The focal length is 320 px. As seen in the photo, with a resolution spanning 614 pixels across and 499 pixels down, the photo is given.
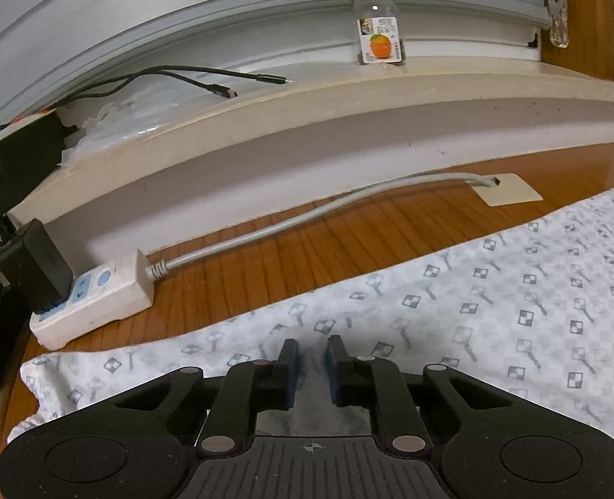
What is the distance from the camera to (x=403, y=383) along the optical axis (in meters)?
0.09

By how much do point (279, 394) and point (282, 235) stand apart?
189mm

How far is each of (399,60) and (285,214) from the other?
0.603ft

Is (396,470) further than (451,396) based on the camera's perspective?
No

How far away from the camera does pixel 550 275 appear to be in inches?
6.58

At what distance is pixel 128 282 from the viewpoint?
215 millimetres

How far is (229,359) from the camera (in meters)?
0.16

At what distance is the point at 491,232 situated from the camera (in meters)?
0.23

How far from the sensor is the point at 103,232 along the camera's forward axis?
0.877 ft

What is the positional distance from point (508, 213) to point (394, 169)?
0.391ft

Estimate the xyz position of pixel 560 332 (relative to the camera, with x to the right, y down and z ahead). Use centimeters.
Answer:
(13.8, 4.3, 13.3)

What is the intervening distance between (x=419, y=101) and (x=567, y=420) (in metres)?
0.24

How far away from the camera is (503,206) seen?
25.5cm

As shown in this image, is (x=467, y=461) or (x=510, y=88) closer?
(x=467, y=461)

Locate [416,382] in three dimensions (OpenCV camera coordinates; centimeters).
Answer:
(3.5, 4.2, 9.3)

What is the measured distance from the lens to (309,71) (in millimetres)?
262

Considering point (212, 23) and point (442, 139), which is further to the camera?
point (442, 139)
